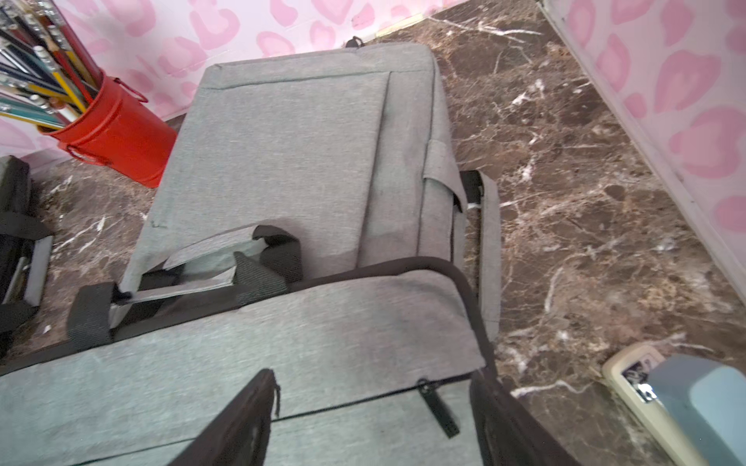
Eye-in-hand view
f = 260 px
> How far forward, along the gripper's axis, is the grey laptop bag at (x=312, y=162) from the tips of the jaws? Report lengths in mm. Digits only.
193
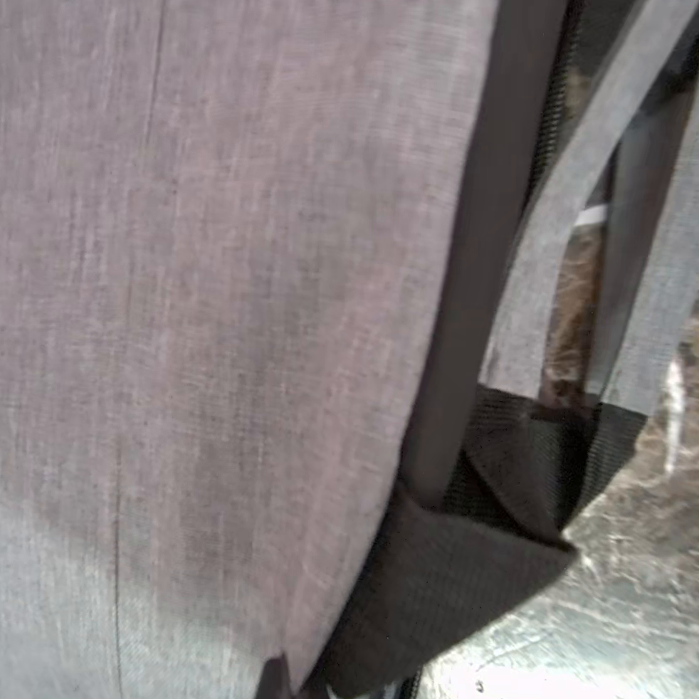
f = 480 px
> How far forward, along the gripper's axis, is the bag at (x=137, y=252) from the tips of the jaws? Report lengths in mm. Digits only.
47
